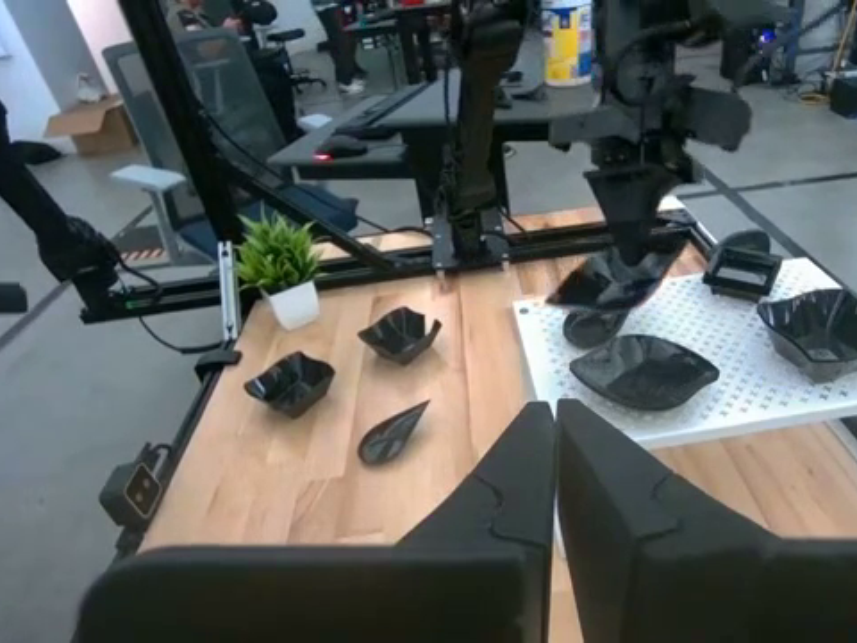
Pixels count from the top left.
Between the small green plant at (277, 265) and the white perforated board at (761, 399), the distance is sixty-two centimetres.
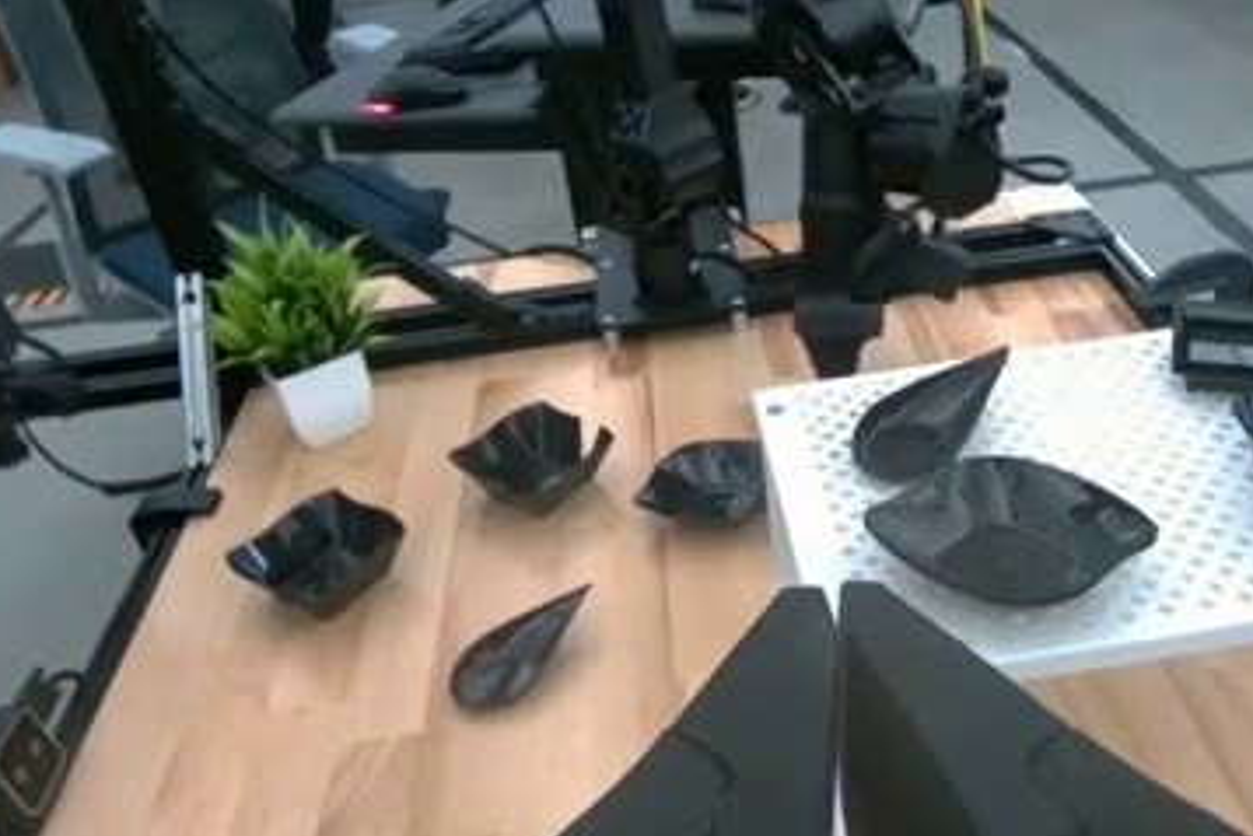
Between the small green plant at (292, 323) and the white perforated board at (1240, 582), the distance is sixty-two centimetres.
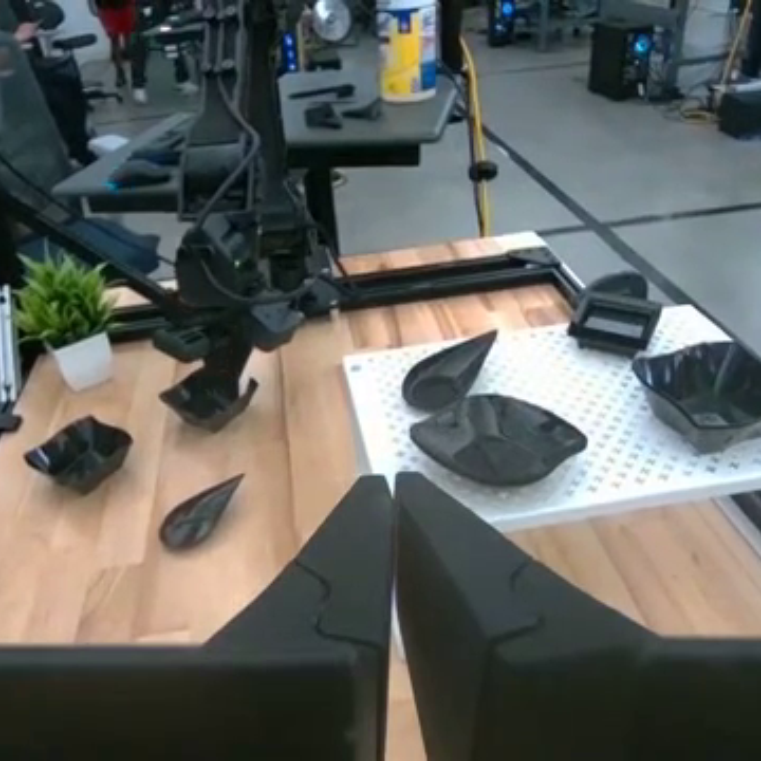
Between the white perforated board at (637, 472) and the small green plant at (64, 305), the distance is sixty-three centimetres.
